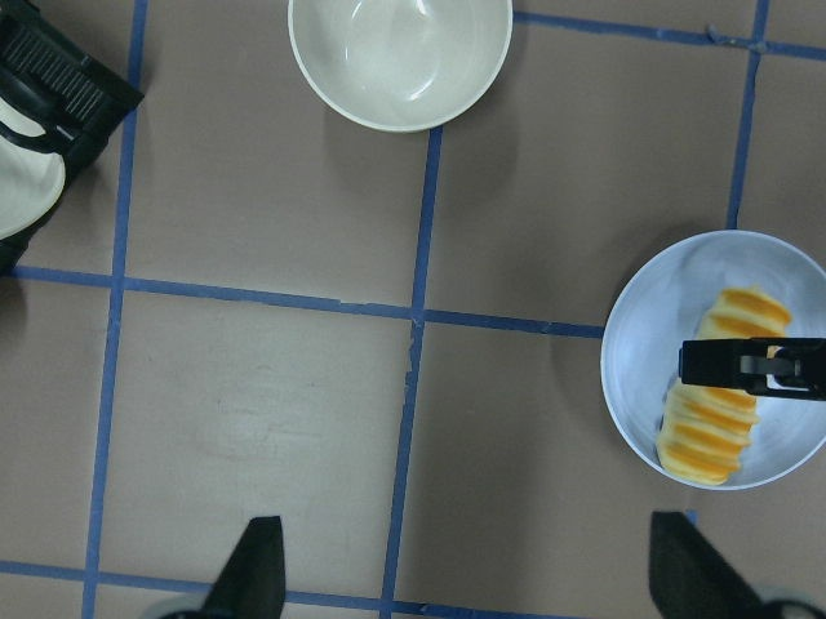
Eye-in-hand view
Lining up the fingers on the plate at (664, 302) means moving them 183 mm to the right and 29 mm up.
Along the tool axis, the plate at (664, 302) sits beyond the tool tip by 326 mm.
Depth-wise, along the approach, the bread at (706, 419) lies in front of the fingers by 280 mm.
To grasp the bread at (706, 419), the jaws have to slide right.
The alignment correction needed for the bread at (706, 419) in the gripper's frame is 200 mm to the right and 54 mm down.
